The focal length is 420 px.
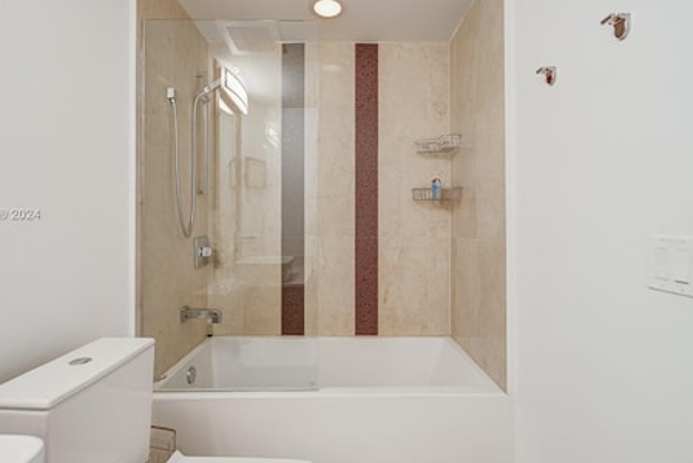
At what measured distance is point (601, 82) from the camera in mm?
1162

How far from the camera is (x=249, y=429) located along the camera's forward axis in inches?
68.3

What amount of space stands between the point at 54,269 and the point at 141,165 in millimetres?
646

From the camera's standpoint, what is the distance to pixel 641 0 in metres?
1.00

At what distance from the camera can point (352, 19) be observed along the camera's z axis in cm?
234

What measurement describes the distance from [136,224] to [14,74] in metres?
0.78

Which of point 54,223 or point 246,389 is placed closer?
point 54,223

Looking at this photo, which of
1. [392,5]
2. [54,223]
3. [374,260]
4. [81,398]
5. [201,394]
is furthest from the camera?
[374,260]

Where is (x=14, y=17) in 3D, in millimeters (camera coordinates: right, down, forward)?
(-888, -572, 1084)

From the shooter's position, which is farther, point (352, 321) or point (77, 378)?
point (352, 321)

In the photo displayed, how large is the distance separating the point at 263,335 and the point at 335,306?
32.8 inches

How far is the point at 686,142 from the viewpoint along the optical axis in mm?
892

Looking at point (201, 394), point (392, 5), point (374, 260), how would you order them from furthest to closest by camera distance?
1. point (374, 260)
2. point (392, 5)
3. point (201, 394)

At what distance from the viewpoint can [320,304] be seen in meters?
2.76

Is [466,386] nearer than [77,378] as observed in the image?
No

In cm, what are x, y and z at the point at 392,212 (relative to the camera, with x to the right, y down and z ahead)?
(30, -13, 274)

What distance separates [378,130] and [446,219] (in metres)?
0.73

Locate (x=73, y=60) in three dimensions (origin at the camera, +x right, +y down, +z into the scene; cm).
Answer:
(-90, -56, 135)

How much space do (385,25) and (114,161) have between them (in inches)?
66.0

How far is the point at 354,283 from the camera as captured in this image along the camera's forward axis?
9.00ft

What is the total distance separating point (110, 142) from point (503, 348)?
1796mm

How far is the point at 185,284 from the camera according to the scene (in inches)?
78.0

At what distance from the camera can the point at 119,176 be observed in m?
1.68
